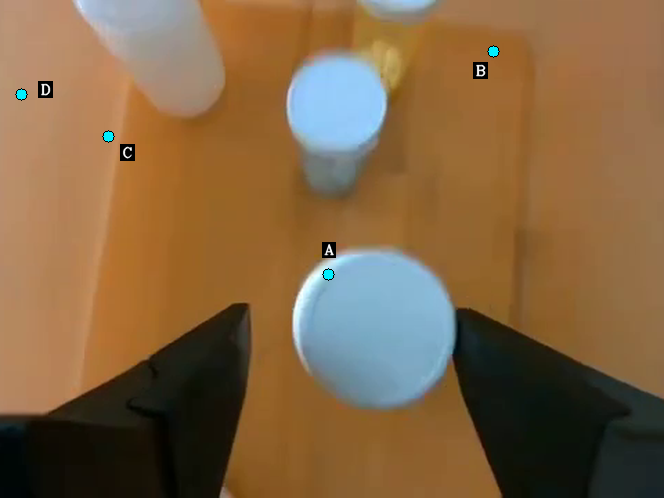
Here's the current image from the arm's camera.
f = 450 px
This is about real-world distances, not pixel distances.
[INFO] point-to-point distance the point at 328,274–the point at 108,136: 128 millimetres
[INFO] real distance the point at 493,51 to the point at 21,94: 199 millimetres
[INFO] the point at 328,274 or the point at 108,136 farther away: the point at 108,136
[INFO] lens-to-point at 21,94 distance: 183 millimetres
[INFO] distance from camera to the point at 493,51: 190 millimetres
